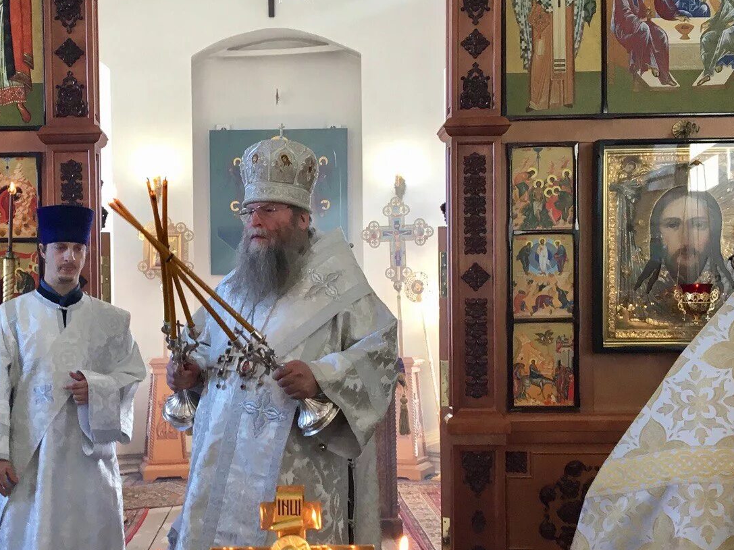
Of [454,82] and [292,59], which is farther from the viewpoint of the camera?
[292,59]

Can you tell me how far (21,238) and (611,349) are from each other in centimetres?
341

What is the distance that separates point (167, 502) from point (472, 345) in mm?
5454

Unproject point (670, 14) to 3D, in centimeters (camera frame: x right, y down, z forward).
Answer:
(168, -145, 639)

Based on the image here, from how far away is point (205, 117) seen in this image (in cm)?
1391

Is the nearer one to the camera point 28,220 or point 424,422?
point 28,220

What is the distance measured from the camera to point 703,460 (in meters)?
2.42

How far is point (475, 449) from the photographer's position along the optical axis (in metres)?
6.09

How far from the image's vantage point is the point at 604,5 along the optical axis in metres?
6.37

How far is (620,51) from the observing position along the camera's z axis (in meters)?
6.36

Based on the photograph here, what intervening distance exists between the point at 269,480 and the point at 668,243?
3.27 meters

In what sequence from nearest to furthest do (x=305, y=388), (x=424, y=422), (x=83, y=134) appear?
(x=305, y=388)
(x=83, y=134)
(x=424, y=422)

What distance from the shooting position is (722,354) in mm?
2475

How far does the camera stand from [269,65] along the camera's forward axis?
46.0ft

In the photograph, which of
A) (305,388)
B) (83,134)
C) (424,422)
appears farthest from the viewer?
(424,422)

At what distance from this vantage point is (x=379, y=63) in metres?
13.7

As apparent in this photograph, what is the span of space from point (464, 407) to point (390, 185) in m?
7.82

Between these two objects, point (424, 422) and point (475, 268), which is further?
point (424, 422)

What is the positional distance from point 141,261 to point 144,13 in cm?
305

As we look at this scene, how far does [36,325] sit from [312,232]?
171 cm

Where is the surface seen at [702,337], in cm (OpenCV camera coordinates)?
(75, 14, 255)

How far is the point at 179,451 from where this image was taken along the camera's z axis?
1203 cm

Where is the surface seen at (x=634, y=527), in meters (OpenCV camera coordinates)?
(0.60, 0.57, 2.52)
